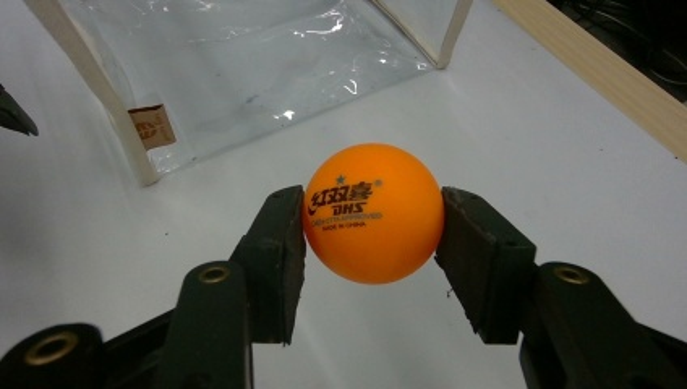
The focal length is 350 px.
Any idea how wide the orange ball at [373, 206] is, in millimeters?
31mm
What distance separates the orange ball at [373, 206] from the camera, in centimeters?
6.9cm
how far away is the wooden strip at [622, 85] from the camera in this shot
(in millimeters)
341mm
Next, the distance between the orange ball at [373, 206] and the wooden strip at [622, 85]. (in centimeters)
39.7cm
